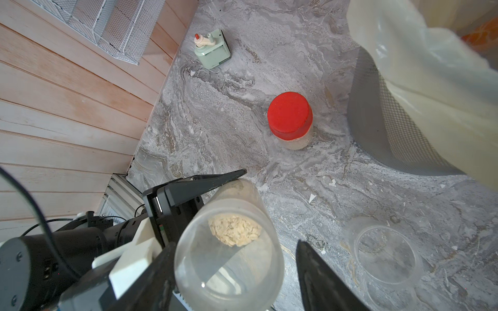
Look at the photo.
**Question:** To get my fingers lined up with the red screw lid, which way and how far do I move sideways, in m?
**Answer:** Around 0.077 m to the right.

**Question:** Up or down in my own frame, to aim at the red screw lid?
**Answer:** Up, toward the red screw lid.

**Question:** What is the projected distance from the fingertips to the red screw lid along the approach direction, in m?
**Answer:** It's 0.206 m.

